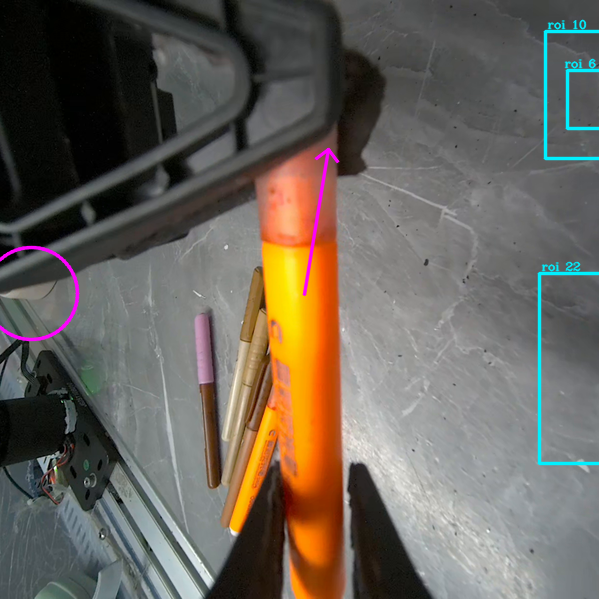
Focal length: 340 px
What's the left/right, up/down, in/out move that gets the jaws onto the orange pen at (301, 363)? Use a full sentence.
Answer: Getting the fingertips onto the orange pen at (301, 363) requires moving 0.2 centimeters to the left, 4.3 centimeters up and 0.5 centimeters back.
